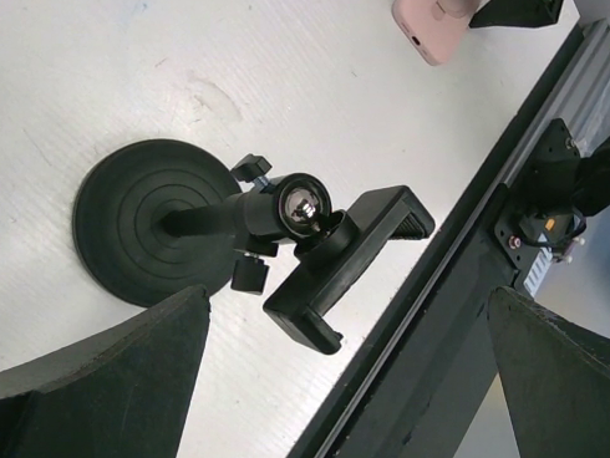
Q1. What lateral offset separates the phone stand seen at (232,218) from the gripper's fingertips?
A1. left 0.052 metres

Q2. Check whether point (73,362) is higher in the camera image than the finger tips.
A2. no

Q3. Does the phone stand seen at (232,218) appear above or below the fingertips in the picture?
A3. above

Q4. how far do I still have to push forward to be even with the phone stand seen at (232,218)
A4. 0.063 metres

